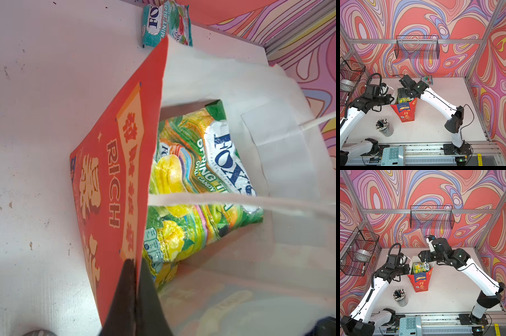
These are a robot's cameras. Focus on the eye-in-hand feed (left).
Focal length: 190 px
Operator: how about pixel <176, 127>, is it farther than 0.08 metres from the camera
Write 1 for yes and 0 for no.
Robot: 1
Operator: Of the two, the teal snack pouch located at <166, 23> and pixel <247, 193>, which is closest to the camera?
Robot: Pixel <247, 193>
Operator: Of pixel <152, 249> and pixel <86, 304>, which one is farther from the camera?
Robot: Pixel <86, 304>
